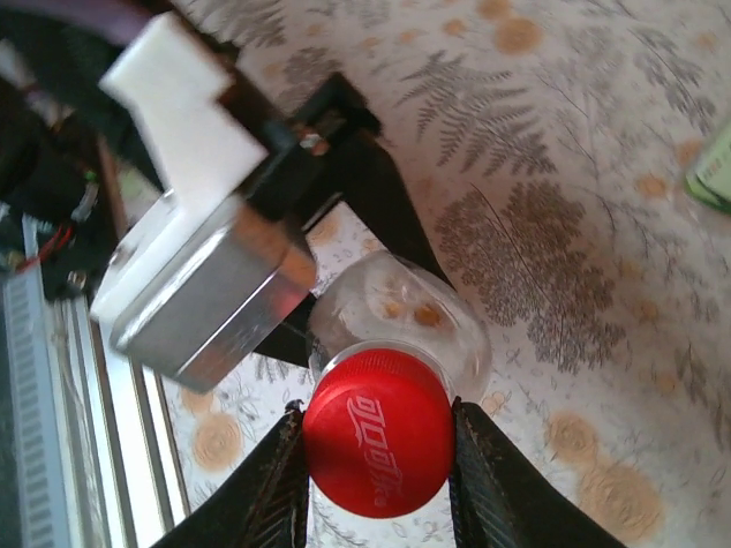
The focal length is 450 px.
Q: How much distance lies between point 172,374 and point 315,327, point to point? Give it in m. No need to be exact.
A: 0.07 metres
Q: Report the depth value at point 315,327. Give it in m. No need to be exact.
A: 0.15 metres
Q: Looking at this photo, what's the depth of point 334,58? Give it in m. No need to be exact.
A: 0.42 metres
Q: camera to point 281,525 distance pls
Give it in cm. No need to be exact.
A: 8 centimetres
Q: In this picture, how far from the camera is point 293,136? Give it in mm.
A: 90 millimetres
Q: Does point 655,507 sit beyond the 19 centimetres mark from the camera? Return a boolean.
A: true
